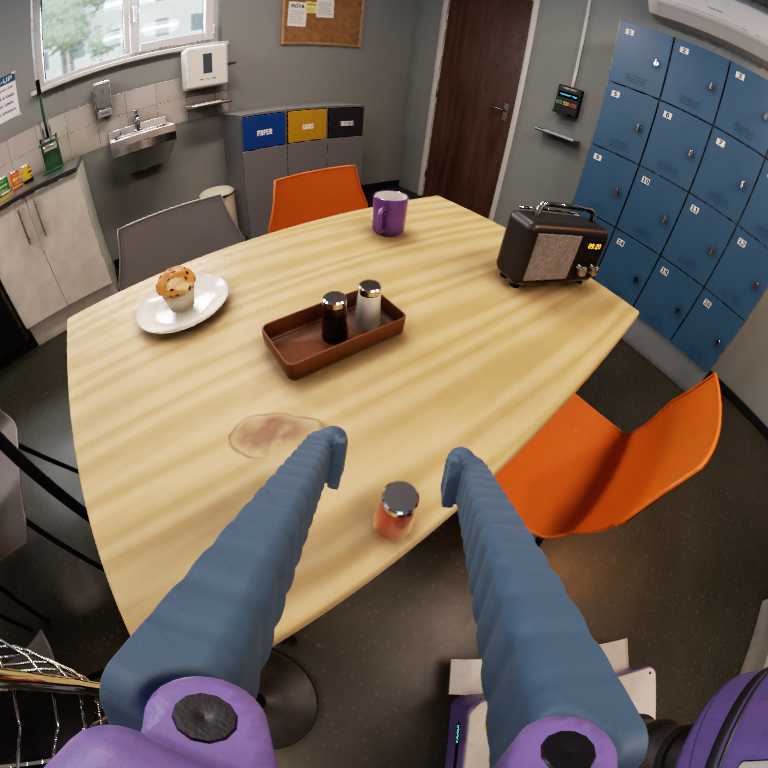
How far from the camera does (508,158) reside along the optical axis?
223.8cm

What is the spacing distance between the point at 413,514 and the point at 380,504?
3.1cm

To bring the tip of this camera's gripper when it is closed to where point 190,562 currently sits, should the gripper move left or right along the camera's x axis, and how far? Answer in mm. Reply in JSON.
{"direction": "left", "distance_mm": 209}

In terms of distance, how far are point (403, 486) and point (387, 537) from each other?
7.0cm

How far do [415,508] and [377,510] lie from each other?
0.046 m

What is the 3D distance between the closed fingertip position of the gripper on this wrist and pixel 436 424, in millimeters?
162

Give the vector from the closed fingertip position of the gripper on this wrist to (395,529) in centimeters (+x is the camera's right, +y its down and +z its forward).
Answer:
(0.2, 6.9, 2.4)

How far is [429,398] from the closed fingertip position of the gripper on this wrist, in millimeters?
192

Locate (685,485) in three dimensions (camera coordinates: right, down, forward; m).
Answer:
(1.419, 0.478, 1.209)

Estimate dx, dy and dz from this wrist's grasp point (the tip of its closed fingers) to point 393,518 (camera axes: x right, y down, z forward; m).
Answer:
(0.000, 0.050, 0.007)

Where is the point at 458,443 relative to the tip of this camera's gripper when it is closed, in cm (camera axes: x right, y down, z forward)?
(8.3, 0.4, 13.4)

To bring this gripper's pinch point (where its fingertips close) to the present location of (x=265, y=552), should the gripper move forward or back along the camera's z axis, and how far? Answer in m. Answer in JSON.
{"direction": "back", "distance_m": 0.204}

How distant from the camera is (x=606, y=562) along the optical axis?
99.6cm

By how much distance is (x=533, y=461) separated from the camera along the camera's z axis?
2.479ft

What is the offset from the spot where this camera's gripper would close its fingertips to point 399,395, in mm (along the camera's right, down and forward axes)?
(12, -54, 178)

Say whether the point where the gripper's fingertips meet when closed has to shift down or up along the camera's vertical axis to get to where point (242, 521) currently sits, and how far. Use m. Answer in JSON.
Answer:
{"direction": "up", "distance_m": 0.023}

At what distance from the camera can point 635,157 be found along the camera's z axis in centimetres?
127.9

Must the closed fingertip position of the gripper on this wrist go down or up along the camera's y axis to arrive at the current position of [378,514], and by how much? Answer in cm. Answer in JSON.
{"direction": "down", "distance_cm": 5.4}

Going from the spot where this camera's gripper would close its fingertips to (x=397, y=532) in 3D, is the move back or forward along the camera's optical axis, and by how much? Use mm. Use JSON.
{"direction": "forward", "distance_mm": 29}

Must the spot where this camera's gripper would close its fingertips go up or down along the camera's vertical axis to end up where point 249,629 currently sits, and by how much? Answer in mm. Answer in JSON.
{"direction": "up", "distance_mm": 18}
